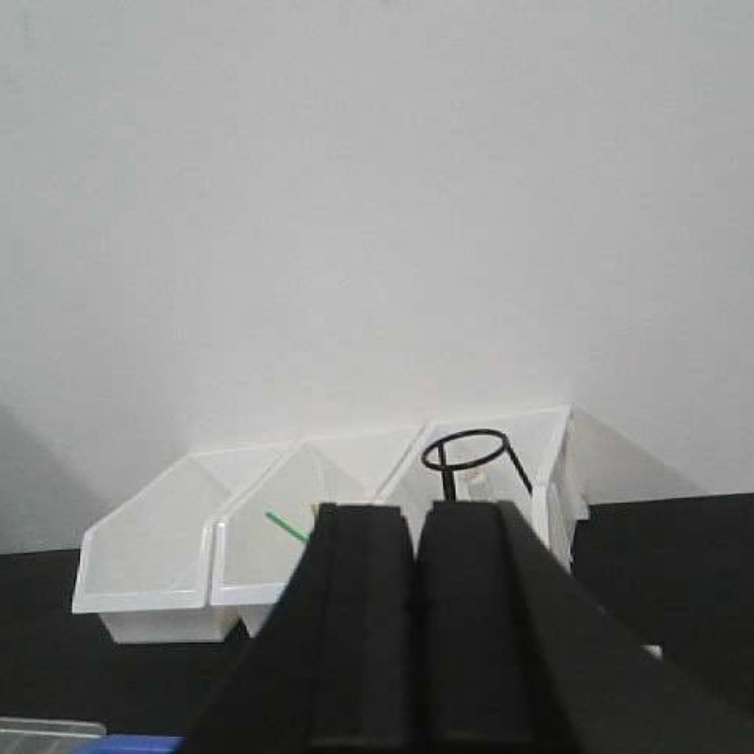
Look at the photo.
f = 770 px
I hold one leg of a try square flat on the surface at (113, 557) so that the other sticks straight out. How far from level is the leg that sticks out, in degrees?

5

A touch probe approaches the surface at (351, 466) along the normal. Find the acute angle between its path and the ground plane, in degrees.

10

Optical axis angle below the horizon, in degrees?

15

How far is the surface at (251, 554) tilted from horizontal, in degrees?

82

